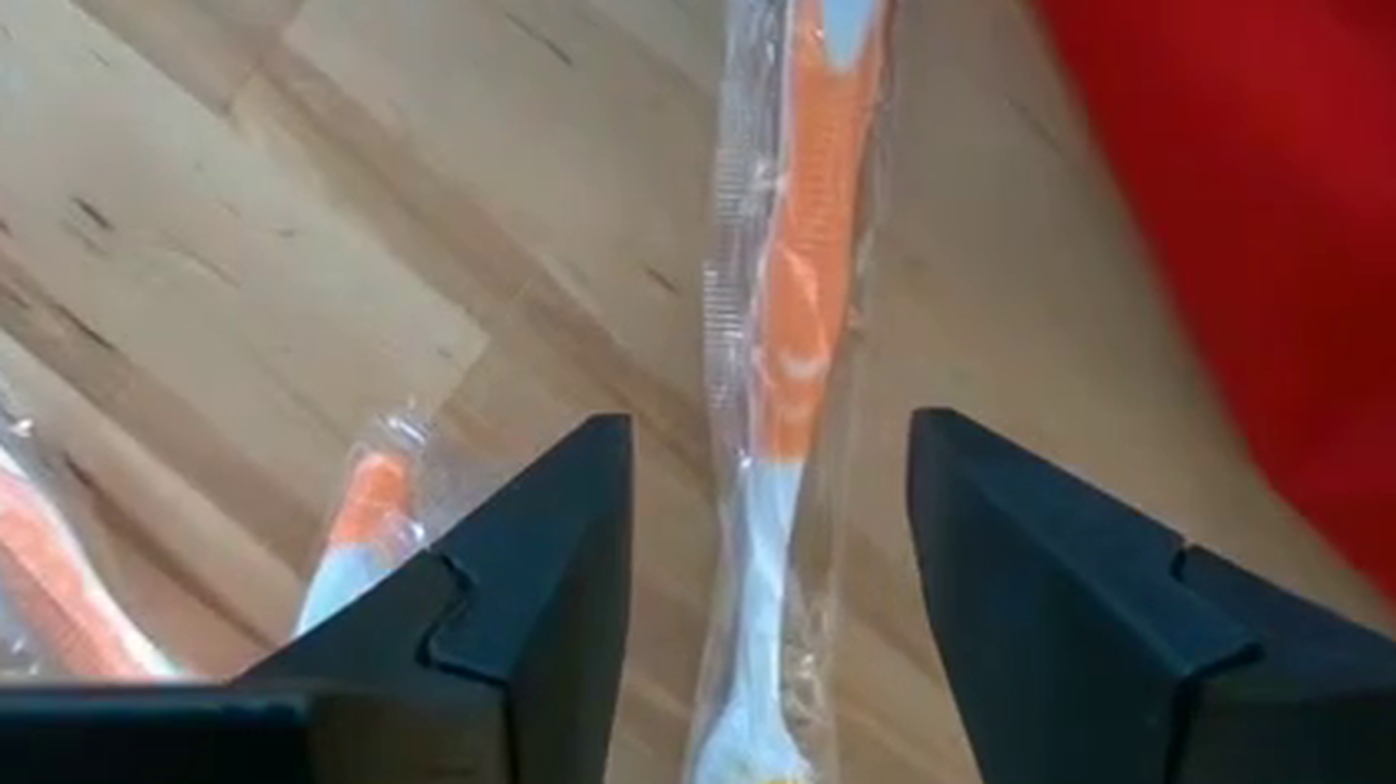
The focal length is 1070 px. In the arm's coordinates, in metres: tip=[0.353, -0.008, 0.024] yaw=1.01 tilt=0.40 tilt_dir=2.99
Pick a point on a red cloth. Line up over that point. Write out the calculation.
Red cloth: pixel (1357, 100)
Where the gripper would land: (805, 411)
Offset right in the image ≈ 0.063 m
Offset up in the image ≈ 0.037 m
Image right, in the arm's axes = (cos(yaw), sin(yaw)) = (cos(1.01), sin(1.01)) = (0.532, 0.847)
Image up, in the arm's axes = (-sin(yaw), cos(yaw)) = (-0.847, 0.532)
Move = offset right × image right + offset up × image up = 0.063 × (0.532, 0.847) + 0.037 × (-0.847, 0.532) = (0.002, 0.073) m
New position = tip + move = (0.353, -0.008) + (0.002, 0.073) = (0.355, 0.065) m
Length of the move = √(0.002² + 0.073²) = 0.073 m
Lined up before moving (within 0.02 m)? 0.073 ≥ 0.02, so no
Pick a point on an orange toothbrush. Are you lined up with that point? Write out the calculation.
Orange toothbrush: pixel (805, 236)
Where the gripper would land: (805, 411)
Offset right in the image ≈ -0.001 m
Offset up in the image ≈ 0.022 m
Image right, in the arm's axes = (cos(yaw), sin(yaw)) = (cos(1.01), sin(1.01)) = (0.532, 0.847)
Image up, in the arm's axes = (-sin(yaw), cos(yaw)) = (-0.847, 0.532)
Move = offset right × image right + offset up × image up = -0.001 × (0.532, 0.847) + 0.022 × (-0.847, 0.532) = (-0.019, 0.011) m
New position = tip + move = (0.353, -0.008) + (-0.019, 0.011) = (0.334, 0.003) m
Length of the move = √((-0.019)² + 0.011²) = 0.022 m
Lined up (within 0.02 m)? 0.022 ≥ 0.02, so no
